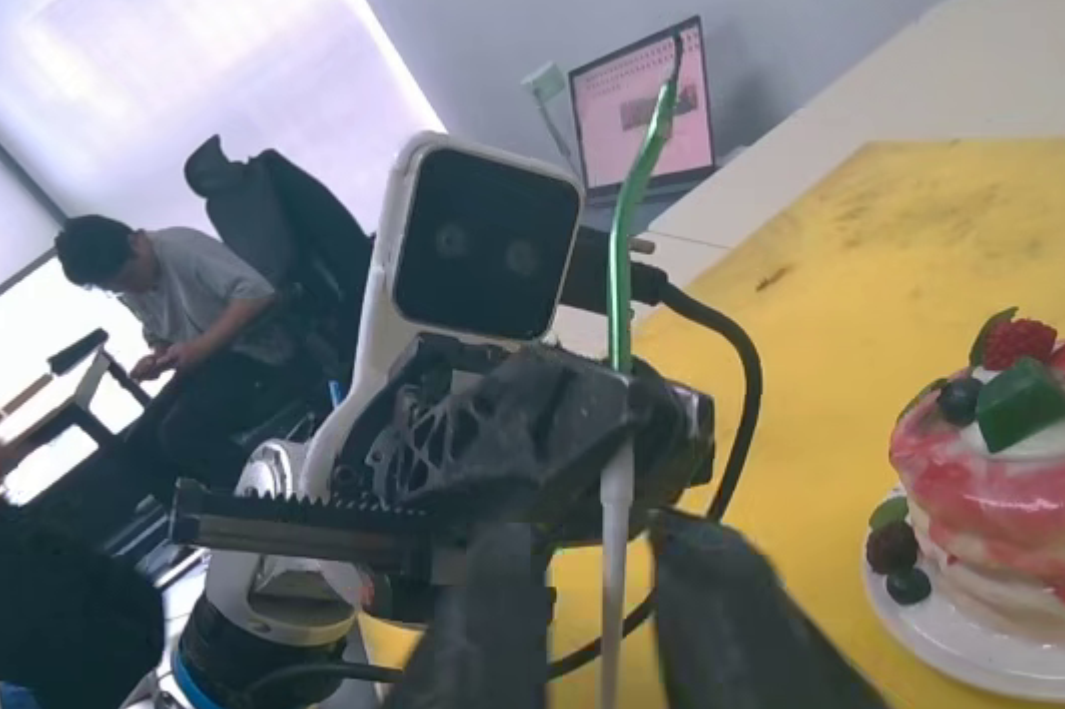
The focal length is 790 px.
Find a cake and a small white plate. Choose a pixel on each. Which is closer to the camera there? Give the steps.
Cake: at (1031, 459), depth ≈ 22.2 cm
Small white plate: at (981, 657), depth ≈ 24.9 cm
Depths: 22.2 < 24.9
Closer: cake
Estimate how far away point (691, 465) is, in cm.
11.3
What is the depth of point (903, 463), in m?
0.254
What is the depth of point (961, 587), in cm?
25.7
